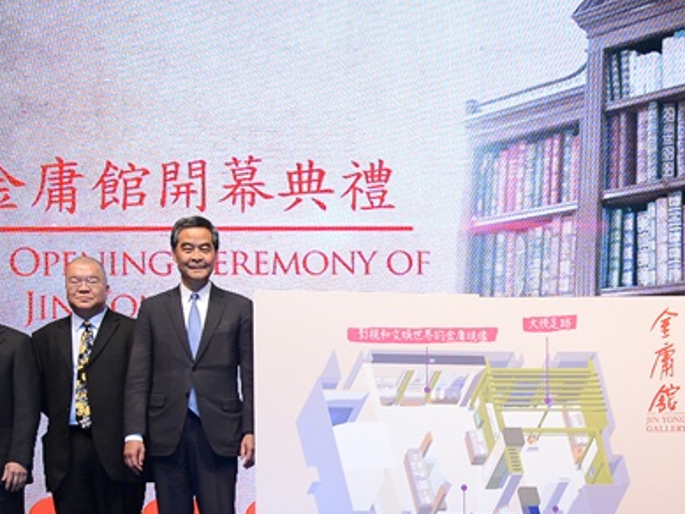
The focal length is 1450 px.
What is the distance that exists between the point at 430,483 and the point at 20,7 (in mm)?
4156

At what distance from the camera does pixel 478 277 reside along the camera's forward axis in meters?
7.43

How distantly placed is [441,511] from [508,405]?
411 mm

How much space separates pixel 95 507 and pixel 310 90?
3214mm

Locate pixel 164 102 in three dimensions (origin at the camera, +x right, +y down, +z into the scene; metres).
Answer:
(-0.90, -0.78, 7.61)

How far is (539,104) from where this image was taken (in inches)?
295

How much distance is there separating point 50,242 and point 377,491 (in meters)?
3.41

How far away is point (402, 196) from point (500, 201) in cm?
51

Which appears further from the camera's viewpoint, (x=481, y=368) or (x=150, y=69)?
(x=150, y=69)

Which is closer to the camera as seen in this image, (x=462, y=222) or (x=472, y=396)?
(x=472, y=396)

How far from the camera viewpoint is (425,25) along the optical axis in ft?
24.9

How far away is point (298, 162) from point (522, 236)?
1.21 m

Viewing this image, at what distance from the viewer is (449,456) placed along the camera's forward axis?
4.66m

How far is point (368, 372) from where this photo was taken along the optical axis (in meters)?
4.70

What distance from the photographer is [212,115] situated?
7597 mm

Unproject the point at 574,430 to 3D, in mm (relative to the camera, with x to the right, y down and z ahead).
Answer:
(765, 569, 4696)

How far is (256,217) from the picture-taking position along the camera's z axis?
7.52 m

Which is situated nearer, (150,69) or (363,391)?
(363,391)

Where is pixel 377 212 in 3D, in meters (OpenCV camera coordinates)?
(0.18, -0.23, 7.48)

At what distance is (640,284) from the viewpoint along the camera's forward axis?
7403mm

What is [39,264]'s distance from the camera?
7.53 metres
